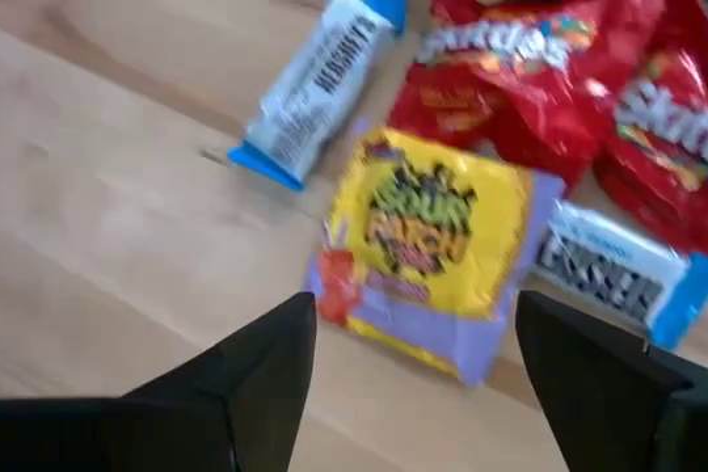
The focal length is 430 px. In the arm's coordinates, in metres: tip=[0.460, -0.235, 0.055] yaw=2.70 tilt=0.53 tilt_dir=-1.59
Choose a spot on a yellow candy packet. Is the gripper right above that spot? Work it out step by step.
Yellow candy packet: pixel (439, 215)
Spot straight below the gripper: (443, 303)
Offset right in the image: about -0.001 m
Offset up in the image: about 0.032 m
Image right, in the arm's axes = (cos(yaw), sin(yaw)) = (cos(2.70), sin(2.70)) = (-0.904, 0.427)
Image up, in the arm's axes = (-sin(yaw), cos(yaw)) = (-0.427, -0.904)
Move = offset right * image right + offset up * image up = -0.001 * (-0.904, 0.427) + 0.032 * (-0.427, -0.904) = (-0.013, -0.029) m
New position = tip + move = (0.460, -0.235) + (-0.013, -0.029) = (0.447, -0.264) m
Distance to move = sqrt((-0.013)^2 + (-0.029)^2) = 0.032 m
Lined up (within 0.02 m)? 0.032 >= 0.02, so no
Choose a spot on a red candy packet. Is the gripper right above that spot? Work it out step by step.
Red candy packet: pixel (518, 76)
Spot straight below the gripper: (443, 303)
Offset right in the image: about 0.028 m
Offset up in the image: about 0.076 m
Image right, in the arm's axes = (cos(yaw), sin(yaw)) = (cos(2.70), sin(2.70)) = (-0.904, 0.427)
Image up, in the arm's axes = (-sin(yaw), cos(yaw)) = (-0.427, -0.904)
Move = offset right * image right + offset up * image up = 0.028 * (-0.904, 0.427) + 0.076 * (-0.427, -0.904) = (-0.058, -0.057) m
New position = tip + move = (0.460, -0.235) + (-0.058, -0.057) = (0.402, -0.292) m
Distance to move = sqrt((-0.058)^2 + (-0.057)^2) = 0.081 m
Lined up (within 0.02 m)? 0.081 >= 0.02, so no
